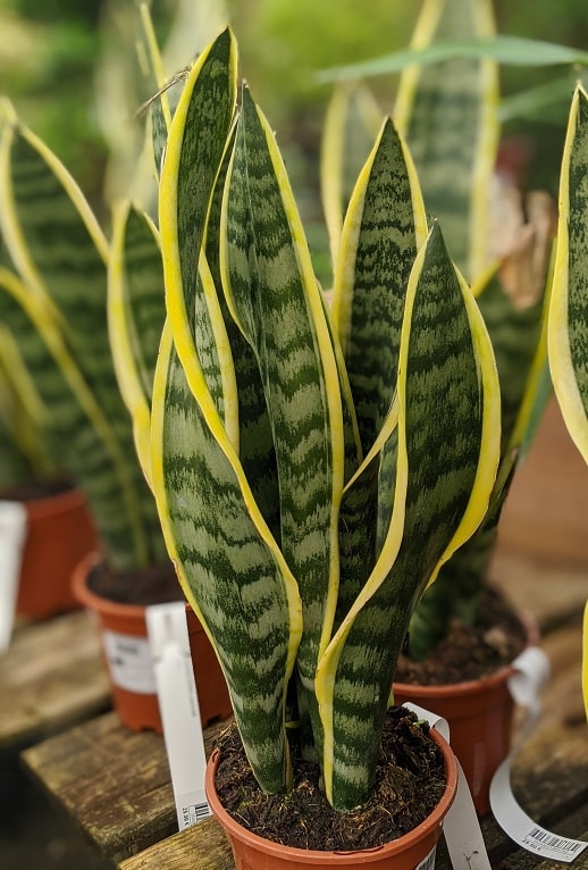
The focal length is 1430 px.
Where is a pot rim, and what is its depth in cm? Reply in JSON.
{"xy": [339, 855], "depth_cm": 67.1}
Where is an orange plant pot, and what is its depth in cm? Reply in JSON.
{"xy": [475, 720], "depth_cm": 86.1}
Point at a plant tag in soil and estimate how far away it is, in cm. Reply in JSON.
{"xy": [178, 710], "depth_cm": 80.2}
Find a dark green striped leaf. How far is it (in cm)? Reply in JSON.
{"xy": [290, 367], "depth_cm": 65.1}
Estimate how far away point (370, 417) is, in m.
0.716
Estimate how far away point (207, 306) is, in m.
0.654
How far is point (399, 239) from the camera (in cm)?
68.7
